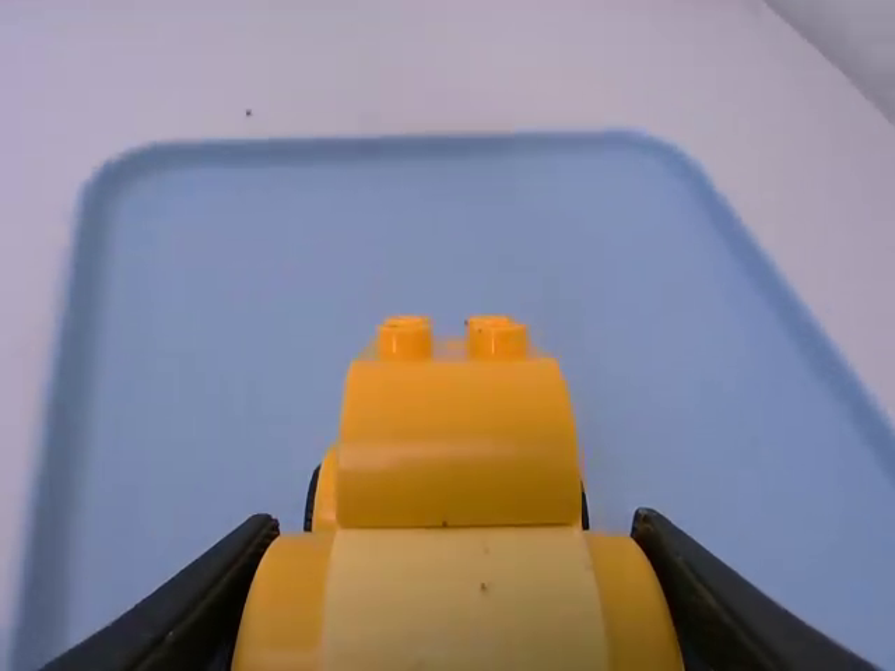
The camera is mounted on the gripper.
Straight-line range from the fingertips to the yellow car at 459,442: 27 millimeters.
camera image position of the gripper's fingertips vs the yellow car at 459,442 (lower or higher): Lower.
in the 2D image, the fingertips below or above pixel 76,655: Above.
